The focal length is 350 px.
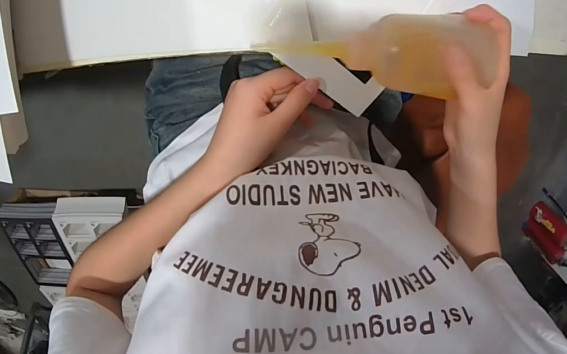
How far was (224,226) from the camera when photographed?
24.6cm

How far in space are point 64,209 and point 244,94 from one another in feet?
3.448

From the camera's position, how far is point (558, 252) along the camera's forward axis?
1.755m

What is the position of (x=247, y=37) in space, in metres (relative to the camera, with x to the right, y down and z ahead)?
(-0.030, -0.112, 0.262)

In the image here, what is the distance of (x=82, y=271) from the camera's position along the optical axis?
309mm

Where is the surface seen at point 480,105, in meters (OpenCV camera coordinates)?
(0.149, -0.049, 0.226)

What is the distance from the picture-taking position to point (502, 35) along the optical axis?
8.26 inches

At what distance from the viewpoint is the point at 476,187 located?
0.945ft

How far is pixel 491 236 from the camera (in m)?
0.327

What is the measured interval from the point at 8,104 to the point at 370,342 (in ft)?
0.924

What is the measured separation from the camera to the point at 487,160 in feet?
0.873

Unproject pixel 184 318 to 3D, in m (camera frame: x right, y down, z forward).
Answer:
(-0.060, 0.090, 0.195)

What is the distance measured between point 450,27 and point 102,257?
0.373 m

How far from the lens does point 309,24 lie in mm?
262

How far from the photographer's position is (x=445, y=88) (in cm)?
25.2

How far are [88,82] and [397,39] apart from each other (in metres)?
1.020
